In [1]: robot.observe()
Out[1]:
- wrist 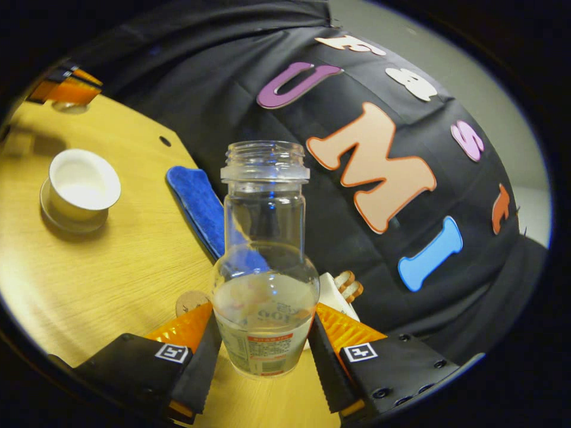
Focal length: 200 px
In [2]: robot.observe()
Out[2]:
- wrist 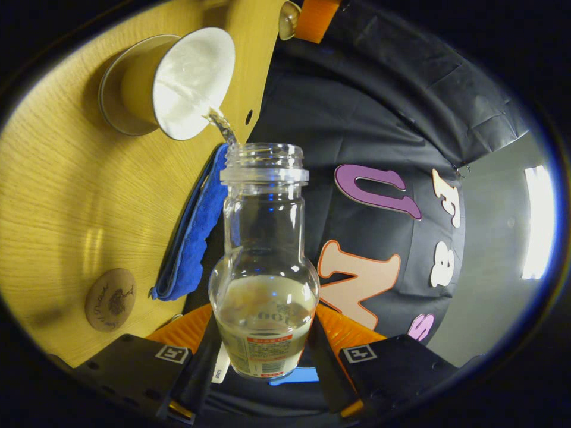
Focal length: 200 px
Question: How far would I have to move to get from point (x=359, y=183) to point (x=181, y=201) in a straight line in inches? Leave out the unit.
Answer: 22.4

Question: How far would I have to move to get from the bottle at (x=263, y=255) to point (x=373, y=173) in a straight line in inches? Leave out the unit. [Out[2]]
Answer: 27.4

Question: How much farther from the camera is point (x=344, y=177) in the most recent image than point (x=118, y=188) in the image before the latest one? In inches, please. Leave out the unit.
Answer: 18.7

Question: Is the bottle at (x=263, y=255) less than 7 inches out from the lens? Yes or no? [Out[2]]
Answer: Yes

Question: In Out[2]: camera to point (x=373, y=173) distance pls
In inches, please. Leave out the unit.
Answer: 25.9

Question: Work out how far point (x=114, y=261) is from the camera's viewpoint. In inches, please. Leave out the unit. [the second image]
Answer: 5.0

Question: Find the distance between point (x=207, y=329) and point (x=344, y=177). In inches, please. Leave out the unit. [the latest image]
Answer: 24.9

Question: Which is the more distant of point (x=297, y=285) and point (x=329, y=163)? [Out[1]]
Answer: point (x=329, y=163)

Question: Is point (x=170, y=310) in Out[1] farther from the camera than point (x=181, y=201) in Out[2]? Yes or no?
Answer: No

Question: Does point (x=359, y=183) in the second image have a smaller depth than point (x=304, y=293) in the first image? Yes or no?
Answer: No

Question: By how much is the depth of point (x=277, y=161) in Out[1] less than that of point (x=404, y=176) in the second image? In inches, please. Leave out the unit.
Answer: 24.2

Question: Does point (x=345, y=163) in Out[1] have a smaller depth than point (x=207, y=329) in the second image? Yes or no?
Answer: No

